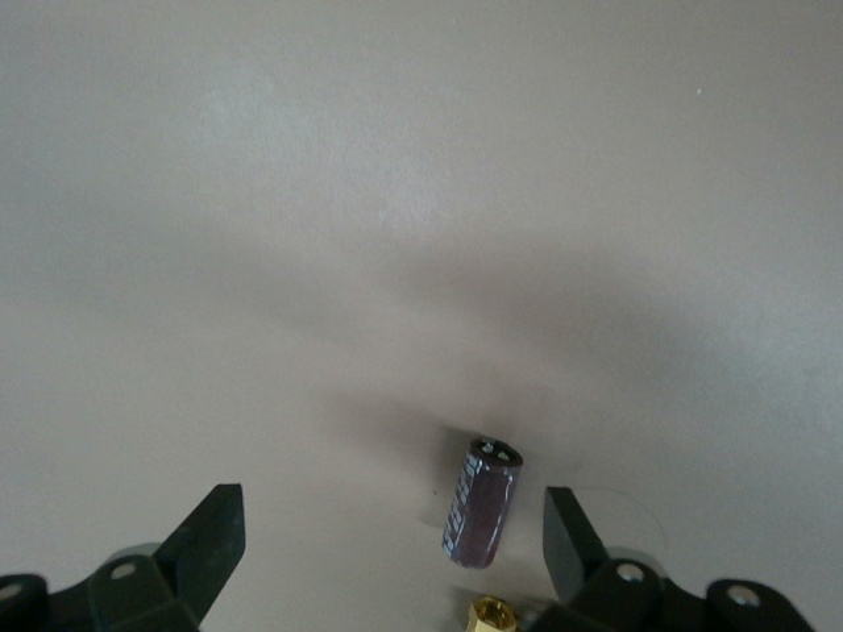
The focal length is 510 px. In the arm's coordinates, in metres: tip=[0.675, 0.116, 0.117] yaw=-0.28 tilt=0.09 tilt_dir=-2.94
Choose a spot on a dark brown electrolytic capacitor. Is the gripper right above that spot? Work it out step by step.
Dark brown electrolytic capacitor: at (488, 481)
Spot straight below the gripper: (425, 404)
Offset right in the image ≈ 0.033 m
Offset up in the image ≈ -0.032 m
Image right, in the arm's axes = (cos(yaw), sin(yaw)) = (cos(-0.28), sin(-0.28)) = (0.961, -0.276)
Image up, in the arm's axes = (-sin(yaw), cos(yaw)) = (0.276, 0.961)
Move = offset right × image right + offset up × image up = 0.033 × (0.961, -0.276) + (-0.032) × (0.276, 0.961) = (0.023, -0.040) m
New position = tip + move = (0.675, 0.116) + (0.023, -0.040) = (0.698, 0.076) m
Length of the move = √(0.023² + (-0.040)²) = 0.046 m
Lined up (within 0.02 m)? 0.046 ≥ 0.02, so no
